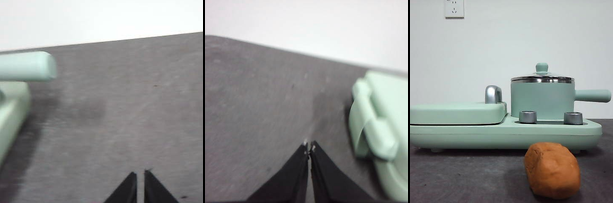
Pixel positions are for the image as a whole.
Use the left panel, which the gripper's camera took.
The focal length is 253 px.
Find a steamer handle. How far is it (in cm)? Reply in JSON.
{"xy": [14, 66], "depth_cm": 25.9}
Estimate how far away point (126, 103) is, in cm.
40.3
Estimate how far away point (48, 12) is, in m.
0.63
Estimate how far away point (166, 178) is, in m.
0.27
